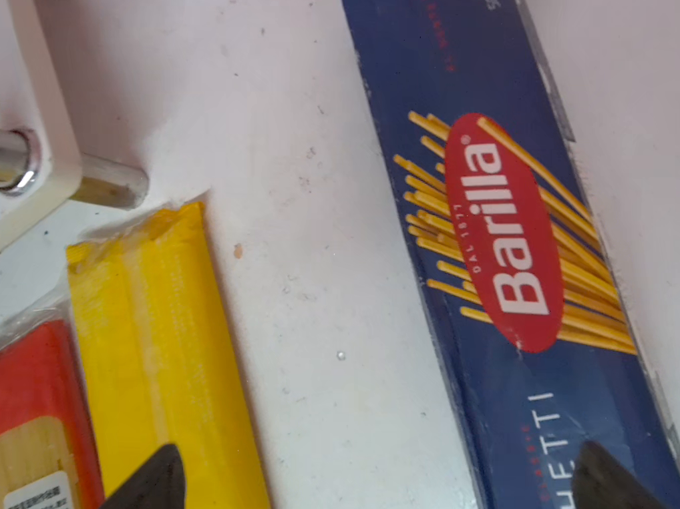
<question>how far till the fingertips are even with the narrow spaghetti box at (528, 321)
[A] 12.3 cm
[B] 49.7 cm
[C] 24.7 cm
[D] 6.1 cm</question>
<answer>D</answer>
<question>State whether the narrow spaghetti box at (528, 321) appears left or right of the gripper.
[A] left
[B] right</question>
<answer>B</answer>
